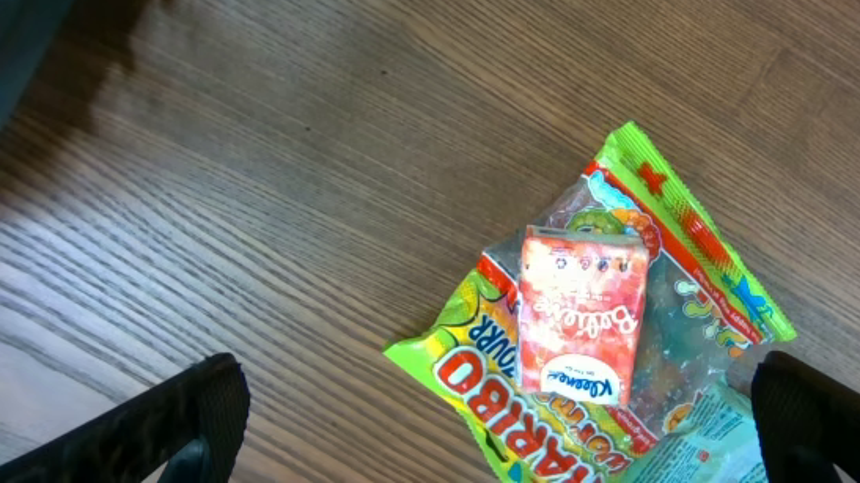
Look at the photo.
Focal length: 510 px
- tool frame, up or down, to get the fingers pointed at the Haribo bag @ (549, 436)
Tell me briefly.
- Move the gripper down.
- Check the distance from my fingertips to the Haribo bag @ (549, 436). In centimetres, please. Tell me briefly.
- Something like 17.5 cm.
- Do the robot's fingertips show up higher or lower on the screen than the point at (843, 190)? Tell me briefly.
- In the image, the robot's fingertips appear lower than the point at (843, 190).
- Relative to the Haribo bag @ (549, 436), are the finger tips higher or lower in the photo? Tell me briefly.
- The finger tips are higher in the photo.
